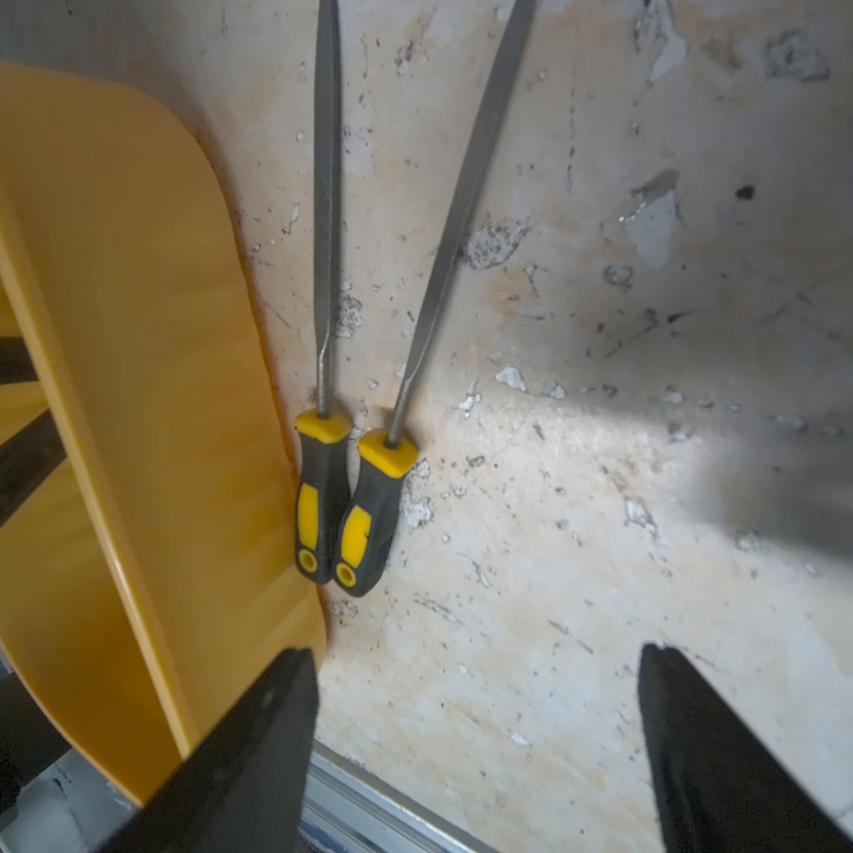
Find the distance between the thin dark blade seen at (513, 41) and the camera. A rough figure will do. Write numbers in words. four inches
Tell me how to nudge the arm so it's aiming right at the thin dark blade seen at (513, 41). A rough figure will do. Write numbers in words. right by zero inches, up by four inches
